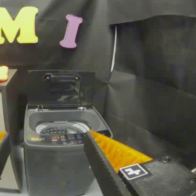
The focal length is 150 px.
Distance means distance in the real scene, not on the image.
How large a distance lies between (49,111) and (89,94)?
239 mm

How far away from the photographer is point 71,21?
3.193 feet

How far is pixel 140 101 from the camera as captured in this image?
1008 millimetres

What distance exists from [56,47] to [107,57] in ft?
1.314

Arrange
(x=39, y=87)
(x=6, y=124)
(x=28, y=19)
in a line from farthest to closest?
(x=28, y=19) → (x=39, y=87) → (x=6, y=124)

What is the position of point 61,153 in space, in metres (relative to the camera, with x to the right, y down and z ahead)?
(-0.127, 0.263, 0.558)

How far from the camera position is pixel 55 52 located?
1031mm

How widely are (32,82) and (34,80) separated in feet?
0.047

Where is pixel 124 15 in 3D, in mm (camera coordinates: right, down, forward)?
(229, -619, 878)

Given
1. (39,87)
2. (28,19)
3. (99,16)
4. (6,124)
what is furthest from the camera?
(99,16)

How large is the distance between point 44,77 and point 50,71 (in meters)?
0.043

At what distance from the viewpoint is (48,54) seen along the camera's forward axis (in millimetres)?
1010

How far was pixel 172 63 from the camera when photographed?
73.9cm

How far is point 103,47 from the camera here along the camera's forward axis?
110.4 cm

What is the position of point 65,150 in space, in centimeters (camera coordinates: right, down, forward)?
(-11.4, 24.1, 55.2)

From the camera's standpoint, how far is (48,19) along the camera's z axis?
874mm

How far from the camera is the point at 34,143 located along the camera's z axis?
0.522m

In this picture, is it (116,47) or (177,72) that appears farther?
(116,47)

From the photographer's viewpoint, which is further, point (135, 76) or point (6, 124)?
point (135, 76)

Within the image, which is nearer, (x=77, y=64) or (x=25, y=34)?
(x=25, y=34)

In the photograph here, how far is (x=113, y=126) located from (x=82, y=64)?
0.627 metres

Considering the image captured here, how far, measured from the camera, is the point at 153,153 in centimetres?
93.3

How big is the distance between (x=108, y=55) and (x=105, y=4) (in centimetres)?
48.5
